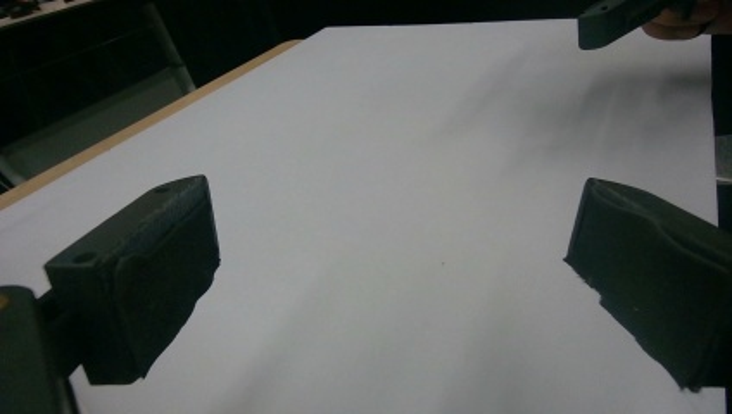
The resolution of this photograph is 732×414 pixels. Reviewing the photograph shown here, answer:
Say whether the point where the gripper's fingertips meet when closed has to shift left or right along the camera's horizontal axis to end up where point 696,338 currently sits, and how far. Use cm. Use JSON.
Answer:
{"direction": "right", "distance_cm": 4.8}

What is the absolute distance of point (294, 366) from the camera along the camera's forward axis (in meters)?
0.172

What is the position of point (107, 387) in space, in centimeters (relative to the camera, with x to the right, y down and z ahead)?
(-12.5, 8.7, 18.0)

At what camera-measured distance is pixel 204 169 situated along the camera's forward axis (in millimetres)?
332

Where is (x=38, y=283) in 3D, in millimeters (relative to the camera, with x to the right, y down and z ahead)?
(-219, 51, 249)

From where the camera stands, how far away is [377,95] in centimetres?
39.0

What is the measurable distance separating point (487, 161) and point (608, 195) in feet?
0.638

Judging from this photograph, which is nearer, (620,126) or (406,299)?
(406,299)

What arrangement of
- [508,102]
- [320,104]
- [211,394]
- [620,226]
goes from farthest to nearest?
1. [320,104]
2. [508,102]
3. [211,394]
4. [620,226]

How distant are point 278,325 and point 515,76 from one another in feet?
1.055

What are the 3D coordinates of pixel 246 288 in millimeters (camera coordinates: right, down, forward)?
(-69, 47, 214)

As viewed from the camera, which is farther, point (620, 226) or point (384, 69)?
point (384, 69)

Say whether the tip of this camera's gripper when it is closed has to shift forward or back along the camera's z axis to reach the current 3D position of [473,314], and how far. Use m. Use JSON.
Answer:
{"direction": "forward", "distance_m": 0.065}

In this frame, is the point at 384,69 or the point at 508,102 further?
the point at 384,69

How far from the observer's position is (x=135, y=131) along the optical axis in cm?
48.5

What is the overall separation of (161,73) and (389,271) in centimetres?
187.2

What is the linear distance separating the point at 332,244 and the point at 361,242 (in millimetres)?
18

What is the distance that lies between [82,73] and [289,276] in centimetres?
177.1

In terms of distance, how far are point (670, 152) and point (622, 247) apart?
0.223m

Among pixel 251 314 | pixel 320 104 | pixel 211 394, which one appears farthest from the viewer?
pixel 320 104

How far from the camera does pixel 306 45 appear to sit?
0.579m

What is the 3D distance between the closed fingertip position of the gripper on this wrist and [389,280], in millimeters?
97

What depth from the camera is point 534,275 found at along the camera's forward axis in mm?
188

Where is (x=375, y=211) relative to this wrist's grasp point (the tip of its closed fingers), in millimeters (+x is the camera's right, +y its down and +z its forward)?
(-3, 1, 136)

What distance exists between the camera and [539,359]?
0.155 m

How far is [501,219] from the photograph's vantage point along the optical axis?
8.71 inches

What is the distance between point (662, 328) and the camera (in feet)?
0.233
